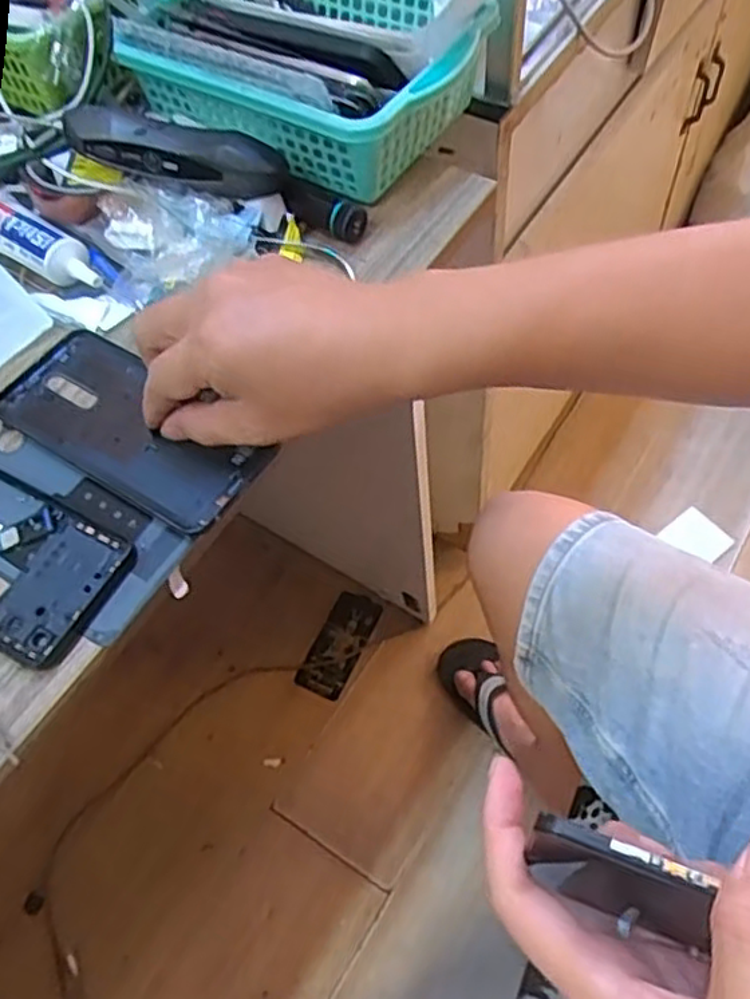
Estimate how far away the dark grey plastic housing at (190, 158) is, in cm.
49.9
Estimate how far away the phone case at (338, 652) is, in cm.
116.9
